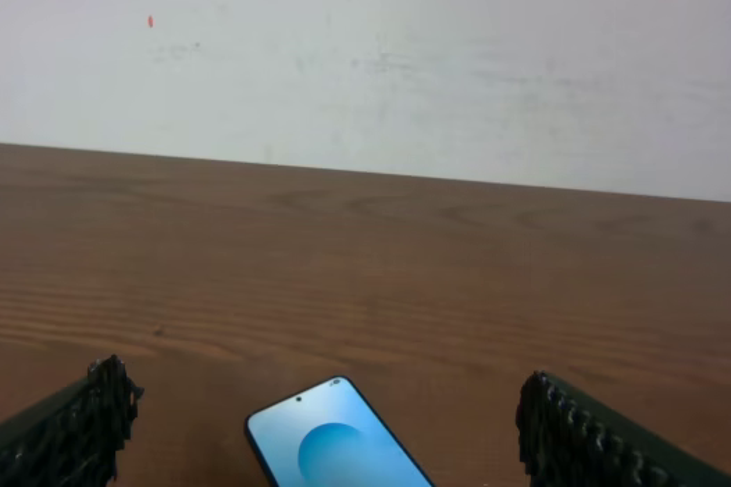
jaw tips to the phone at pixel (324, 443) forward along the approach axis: 10.8 centimeters
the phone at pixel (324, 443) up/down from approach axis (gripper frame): Down: 14.7 centimeters
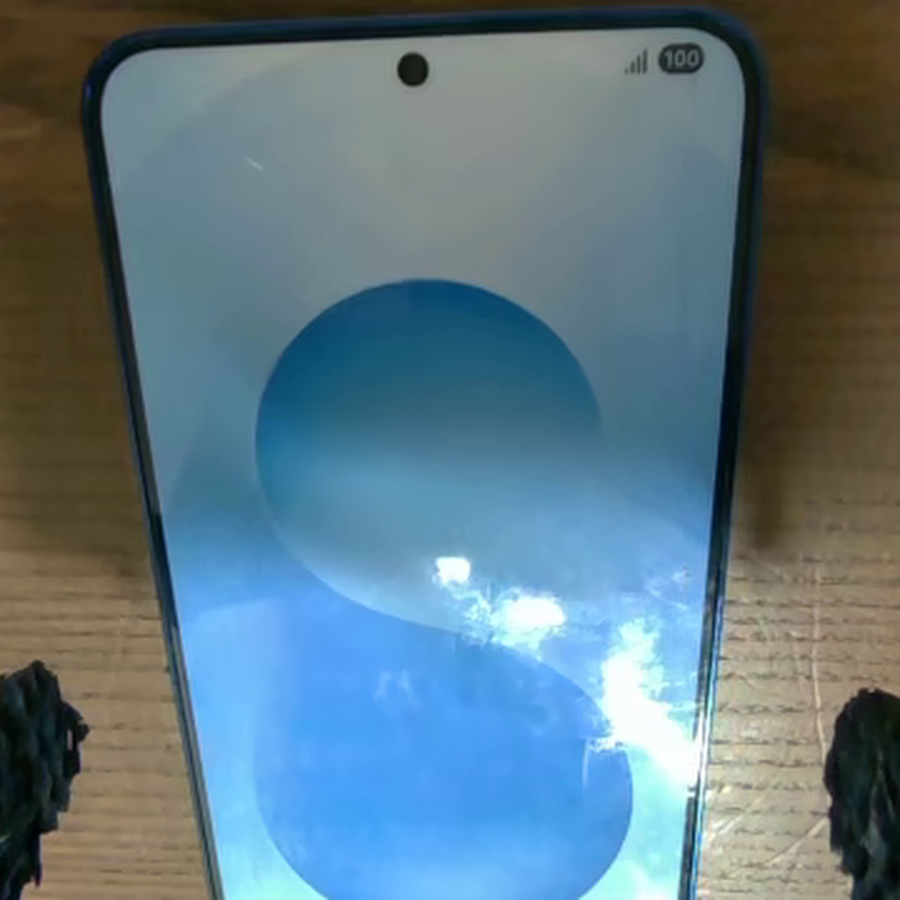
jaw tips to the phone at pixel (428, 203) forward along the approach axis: 2.3 centimeters
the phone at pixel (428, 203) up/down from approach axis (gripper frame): Up: 5.7 centimeters
